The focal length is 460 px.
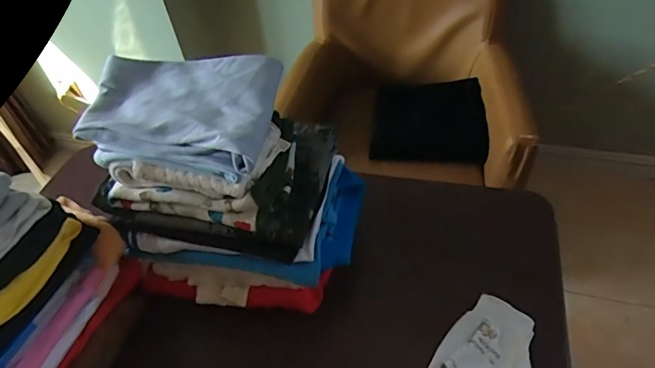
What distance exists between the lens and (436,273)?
852mm

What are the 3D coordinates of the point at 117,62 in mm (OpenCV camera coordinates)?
(-266, -154, 588)

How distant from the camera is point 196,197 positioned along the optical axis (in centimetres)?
57.3

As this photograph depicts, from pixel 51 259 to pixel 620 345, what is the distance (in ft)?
5.290

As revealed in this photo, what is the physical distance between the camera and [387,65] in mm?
1531

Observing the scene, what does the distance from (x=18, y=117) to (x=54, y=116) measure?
160 millimetres

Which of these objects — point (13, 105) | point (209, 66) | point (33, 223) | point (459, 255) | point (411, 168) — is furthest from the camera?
point (13, 105)

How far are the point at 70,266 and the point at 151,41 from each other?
1.345 m

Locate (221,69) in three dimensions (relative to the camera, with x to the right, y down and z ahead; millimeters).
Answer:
(-134, -144, 584)

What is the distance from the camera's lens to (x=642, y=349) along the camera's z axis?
4.784ft

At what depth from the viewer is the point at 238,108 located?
1.773 feet

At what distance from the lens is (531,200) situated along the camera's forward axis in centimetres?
80.2

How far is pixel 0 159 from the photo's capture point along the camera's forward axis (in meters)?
1.990

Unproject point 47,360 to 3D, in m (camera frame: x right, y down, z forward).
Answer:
(-0.353, 0.222, 0.584)

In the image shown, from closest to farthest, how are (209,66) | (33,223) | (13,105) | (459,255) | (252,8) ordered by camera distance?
(33,223) → (209,66) → (459,255) → (252,8) → (13,105)

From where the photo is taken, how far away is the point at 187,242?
0.639 metres

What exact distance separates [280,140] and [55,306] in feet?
1.143

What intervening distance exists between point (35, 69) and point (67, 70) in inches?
7.70

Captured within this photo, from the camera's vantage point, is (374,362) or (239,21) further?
(239,21)

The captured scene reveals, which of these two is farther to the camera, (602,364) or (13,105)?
(13,105)

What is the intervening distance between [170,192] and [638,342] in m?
1.557

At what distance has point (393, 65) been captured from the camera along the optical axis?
151.0 centimetres

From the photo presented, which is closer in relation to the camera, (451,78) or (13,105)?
(451,78)
